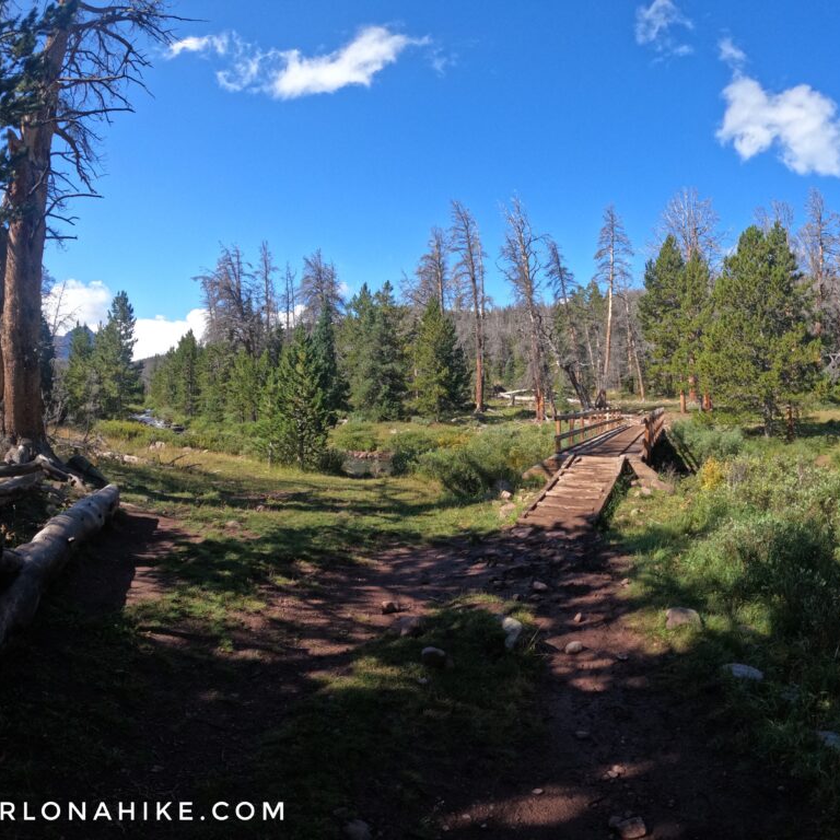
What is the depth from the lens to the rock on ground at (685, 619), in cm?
564.5
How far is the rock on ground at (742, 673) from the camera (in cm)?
457.4
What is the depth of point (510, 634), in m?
5.668
